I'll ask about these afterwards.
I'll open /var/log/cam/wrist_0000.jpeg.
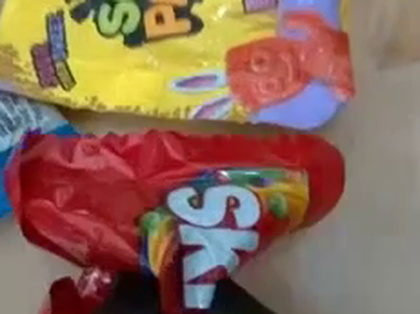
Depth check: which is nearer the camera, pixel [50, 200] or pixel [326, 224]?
Pixel [50, 200].
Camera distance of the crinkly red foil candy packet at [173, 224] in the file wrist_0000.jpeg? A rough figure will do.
About 0.09 m.
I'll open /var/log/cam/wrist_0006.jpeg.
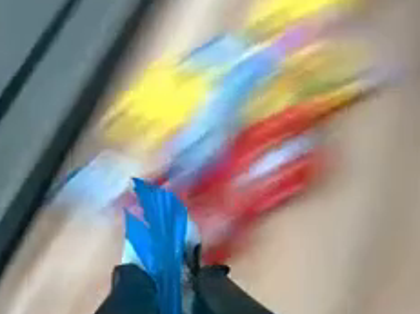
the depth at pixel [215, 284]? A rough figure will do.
About 0.10 m.
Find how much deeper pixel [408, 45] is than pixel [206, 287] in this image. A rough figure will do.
About 0.34 m.
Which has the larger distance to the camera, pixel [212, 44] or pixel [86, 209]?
Pixel [212, 44].
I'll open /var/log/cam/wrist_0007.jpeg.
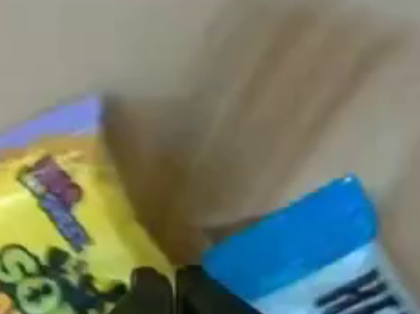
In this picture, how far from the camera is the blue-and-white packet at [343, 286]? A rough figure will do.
About 0.12 m.
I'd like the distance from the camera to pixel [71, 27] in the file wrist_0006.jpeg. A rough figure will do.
About 1.96 m.
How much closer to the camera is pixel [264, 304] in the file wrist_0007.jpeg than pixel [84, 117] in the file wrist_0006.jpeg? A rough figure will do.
0.35 m.
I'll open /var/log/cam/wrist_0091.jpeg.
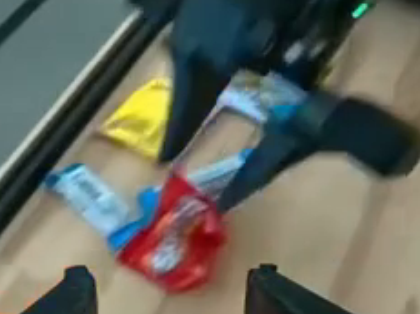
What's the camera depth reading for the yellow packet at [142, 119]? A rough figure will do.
About 0.48 m.
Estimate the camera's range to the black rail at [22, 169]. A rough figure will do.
About 0.44 m.
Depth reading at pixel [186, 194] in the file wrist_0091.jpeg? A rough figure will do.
About 0.41 m.
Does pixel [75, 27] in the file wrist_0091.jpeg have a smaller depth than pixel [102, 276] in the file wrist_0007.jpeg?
No.
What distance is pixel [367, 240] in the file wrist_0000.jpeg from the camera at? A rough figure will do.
About 0.13 m.
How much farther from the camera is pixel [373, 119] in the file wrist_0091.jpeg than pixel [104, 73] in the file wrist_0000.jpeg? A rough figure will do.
0.16 m.
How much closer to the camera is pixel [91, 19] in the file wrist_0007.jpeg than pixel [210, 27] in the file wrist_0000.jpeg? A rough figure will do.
0.03 m.
